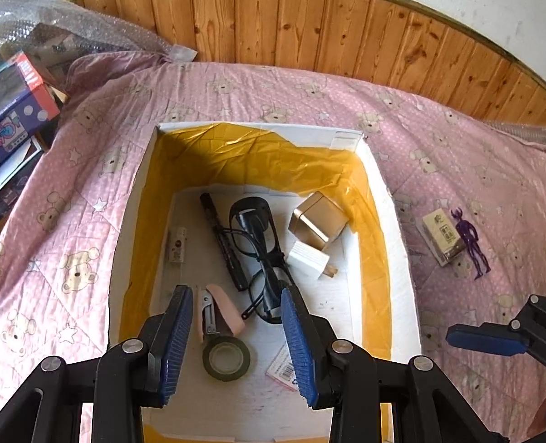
The box at (397, 238) and the pink quilt at (56, 238): which of them is farther from the lens?
[A] the pink quilt
[B] the box
[A] the pink quilt

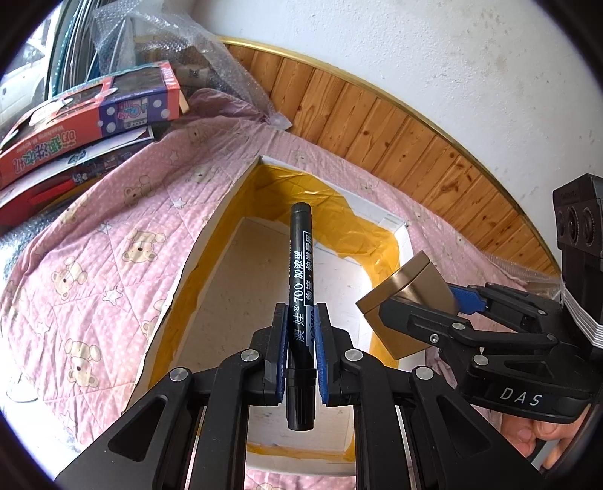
The black marker pen at (298, 264) and the spot at (406, 212): which of them is farther from the lens?
[A] the spot at (406, 212)
[B] the black marker pen at (298, 264)
[A] the spot at (406, 212)

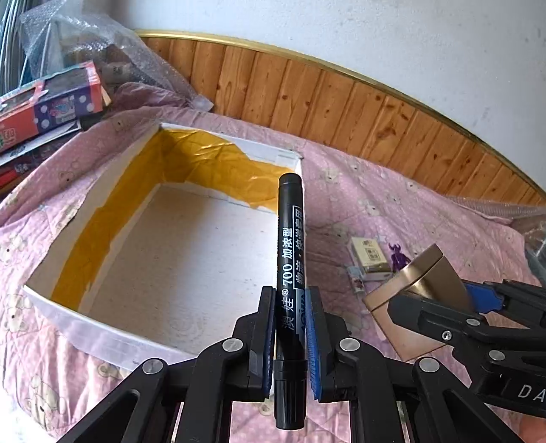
The spot at (275, 55) and the black marker at (289, 268): which of them is farther from the lens?
[A] the black marker at (289, 268)
[B] the spot at (275, 55)
[B] the spot at (275, 55)

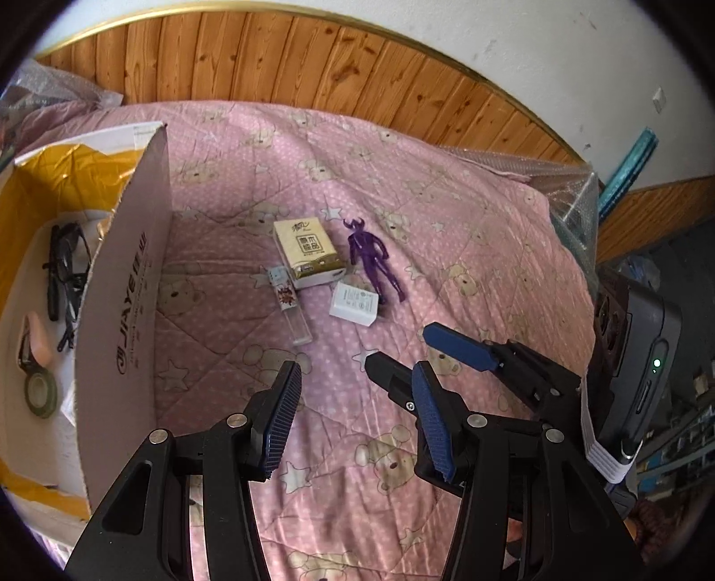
The spot at (339, 355) and the white cardboard box at (130, 286): which of them is farther from the lens?
[A] the spot at (339, 355)
[B] the white cardboard box at (130, 286)
[A] the spot at (339, 355)

